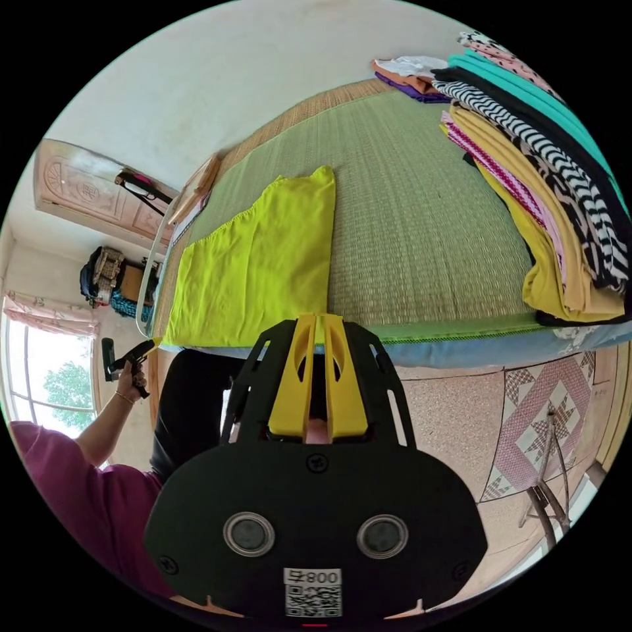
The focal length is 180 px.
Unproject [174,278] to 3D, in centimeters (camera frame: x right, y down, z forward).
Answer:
(-76.2, -22.4, 77.0)

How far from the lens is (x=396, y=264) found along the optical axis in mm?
257

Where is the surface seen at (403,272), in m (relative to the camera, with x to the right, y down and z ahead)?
(0.122, -0.072, 0.250)

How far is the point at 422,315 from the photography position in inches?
8.83

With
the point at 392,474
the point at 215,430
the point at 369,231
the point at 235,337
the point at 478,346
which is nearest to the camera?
the point at 392,474

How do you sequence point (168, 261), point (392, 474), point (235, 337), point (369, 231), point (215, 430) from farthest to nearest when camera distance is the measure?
1. point (168, 261)
2. point (215, 430)
3. point (235, 337)
4. point (369, 231)
5. point (392, 474)

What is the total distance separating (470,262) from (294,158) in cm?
59.5

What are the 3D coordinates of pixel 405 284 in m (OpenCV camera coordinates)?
(0.123, -0.054, 0.244)

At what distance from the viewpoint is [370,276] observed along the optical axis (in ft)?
0.892

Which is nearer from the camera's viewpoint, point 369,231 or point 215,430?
point 369,231

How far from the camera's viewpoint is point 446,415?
681 millimetres

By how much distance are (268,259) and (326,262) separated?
0.421ft

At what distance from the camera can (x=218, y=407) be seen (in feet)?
1.940

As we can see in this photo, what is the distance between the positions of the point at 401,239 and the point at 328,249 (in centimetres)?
12.8

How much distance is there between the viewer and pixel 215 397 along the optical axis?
23.05 inches

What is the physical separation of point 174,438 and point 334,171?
875mm

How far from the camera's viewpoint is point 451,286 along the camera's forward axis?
0.212 m

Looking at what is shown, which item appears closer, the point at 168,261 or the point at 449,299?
the point at 449,299

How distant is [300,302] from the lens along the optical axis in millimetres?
289

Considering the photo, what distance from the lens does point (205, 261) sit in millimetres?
561

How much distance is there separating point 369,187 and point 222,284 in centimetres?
43.7

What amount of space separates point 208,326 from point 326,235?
37.4 centimetres

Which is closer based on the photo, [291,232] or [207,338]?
[291,232]
